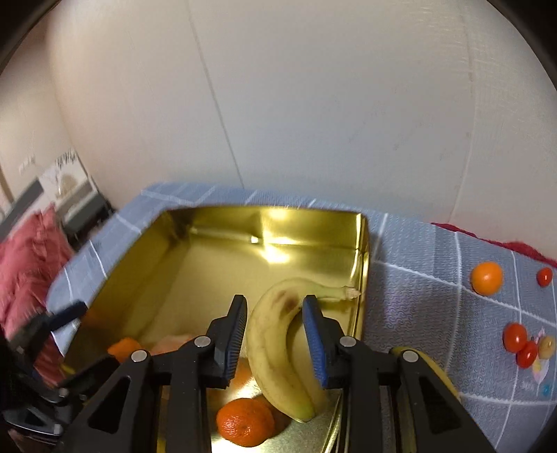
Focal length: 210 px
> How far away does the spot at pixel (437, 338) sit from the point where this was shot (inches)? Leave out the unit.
5.2
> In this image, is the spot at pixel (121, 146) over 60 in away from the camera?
No
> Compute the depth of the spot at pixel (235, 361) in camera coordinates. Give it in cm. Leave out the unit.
7.6
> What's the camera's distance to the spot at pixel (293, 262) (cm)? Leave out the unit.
22.9
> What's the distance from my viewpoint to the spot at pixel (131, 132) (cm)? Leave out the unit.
52.4
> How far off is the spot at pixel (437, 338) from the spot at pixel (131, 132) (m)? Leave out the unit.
0.857
